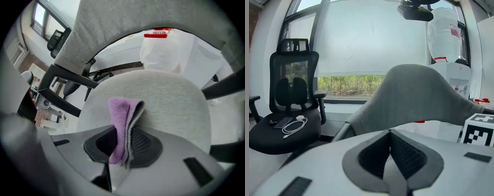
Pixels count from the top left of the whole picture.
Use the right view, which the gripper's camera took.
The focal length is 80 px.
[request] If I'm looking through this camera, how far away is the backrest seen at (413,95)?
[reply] 12.9 inches
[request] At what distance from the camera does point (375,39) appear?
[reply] 37.7 inches
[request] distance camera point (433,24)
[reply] 15.1 inches
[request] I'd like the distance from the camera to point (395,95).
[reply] 12.6 inches
